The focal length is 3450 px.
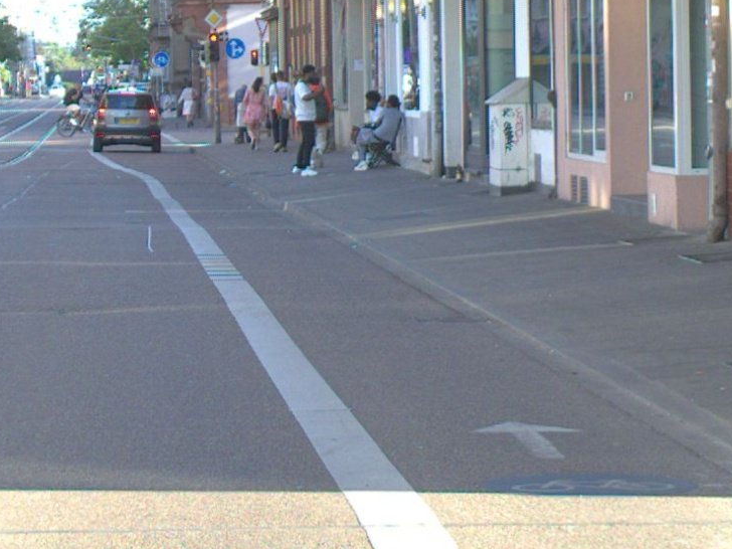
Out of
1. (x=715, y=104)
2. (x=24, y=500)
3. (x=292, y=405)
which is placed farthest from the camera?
(x=715, y=104)

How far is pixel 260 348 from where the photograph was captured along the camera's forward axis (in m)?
19.5

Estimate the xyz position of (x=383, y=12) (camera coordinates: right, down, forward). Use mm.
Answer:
(359, -5207, 68989)

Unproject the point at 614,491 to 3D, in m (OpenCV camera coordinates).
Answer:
(0.89, 0.77, 12.52)

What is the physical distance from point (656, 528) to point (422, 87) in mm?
47570

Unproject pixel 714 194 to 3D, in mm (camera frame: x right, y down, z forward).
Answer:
(2945, -678, 29387)

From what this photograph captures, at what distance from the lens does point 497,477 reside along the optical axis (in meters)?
13.0

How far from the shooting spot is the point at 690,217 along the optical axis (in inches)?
1192

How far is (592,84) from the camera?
3668 centimetres

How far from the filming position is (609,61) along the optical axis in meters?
35.3

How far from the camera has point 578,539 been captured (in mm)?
11039

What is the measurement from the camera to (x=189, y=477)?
515 inches

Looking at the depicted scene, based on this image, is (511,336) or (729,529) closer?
(729,529)

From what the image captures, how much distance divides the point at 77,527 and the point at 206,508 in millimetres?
640

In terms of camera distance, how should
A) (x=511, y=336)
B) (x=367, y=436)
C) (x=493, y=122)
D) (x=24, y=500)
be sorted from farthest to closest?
(x=493, y=122)
(x=511, y=336)
(x=367, y=436)
(x=24, y=500)

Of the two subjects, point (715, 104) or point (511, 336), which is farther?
point (715, 104)

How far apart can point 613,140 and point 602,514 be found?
23763mm

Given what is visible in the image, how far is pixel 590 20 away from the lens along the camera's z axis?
36849 mm

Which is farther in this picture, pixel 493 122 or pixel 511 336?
pixel 493 122

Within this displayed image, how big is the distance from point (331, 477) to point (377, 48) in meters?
56.1

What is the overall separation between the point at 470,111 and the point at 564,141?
1016cm

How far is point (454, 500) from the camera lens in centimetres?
1222

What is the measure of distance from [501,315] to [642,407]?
21.4ft
